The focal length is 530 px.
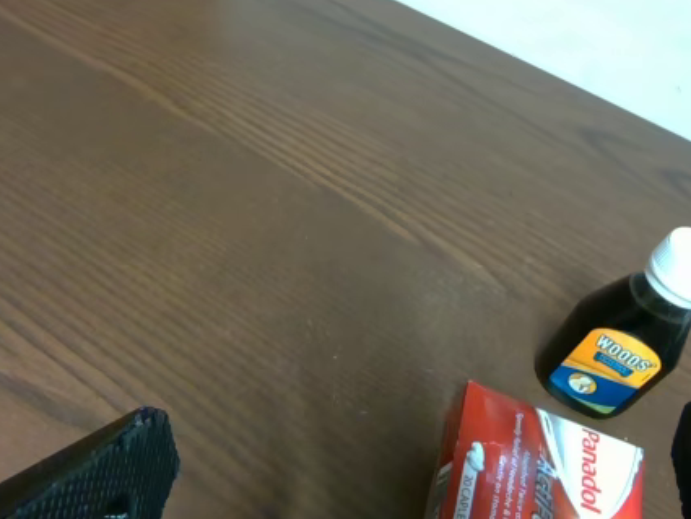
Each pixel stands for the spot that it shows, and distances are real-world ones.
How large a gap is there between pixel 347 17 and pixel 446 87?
0.144 m

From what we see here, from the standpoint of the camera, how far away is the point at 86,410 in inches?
9.26

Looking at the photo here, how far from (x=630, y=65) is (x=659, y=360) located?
414 mm

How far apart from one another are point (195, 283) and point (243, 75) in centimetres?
21.7

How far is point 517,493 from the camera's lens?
20.2 centimetres

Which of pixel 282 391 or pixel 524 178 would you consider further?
pixel 524 178

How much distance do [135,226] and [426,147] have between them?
22.1 cm

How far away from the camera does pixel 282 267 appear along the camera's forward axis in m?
0.305

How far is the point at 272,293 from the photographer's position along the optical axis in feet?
0.956

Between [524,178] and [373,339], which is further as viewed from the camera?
[524,178]

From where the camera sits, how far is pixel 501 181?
401 mm

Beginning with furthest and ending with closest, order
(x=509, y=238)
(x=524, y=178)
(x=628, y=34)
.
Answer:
1. (x=628, y=34)
2. (x=524, y=178)
3. (x=509, y=238)

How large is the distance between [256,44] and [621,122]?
1.222ft

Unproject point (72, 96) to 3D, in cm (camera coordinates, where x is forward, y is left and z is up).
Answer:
(37.4, 18.1, 10.9)

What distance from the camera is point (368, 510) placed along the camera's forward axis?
22.3 cm

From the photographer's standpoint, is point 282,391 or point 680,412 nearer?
point 282,391

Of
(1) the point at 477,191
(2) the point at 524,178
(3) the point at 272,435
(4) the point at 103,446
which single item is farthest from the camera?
(2) the point at 524,178

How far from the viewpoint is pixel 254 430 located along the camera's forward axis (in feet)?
0.786

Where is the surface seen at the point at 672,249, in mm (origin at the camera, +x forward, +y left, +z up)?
(200, -133, 4)

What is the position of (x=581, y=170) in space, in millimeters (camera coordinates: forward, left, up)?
(436, -206, 78)

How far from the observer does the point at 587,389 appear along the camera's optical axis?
0.257 metres

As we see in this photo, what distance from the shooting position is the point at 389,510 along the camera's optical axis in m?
0.224

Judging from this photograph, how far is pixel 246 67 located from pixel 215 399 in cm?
29.6
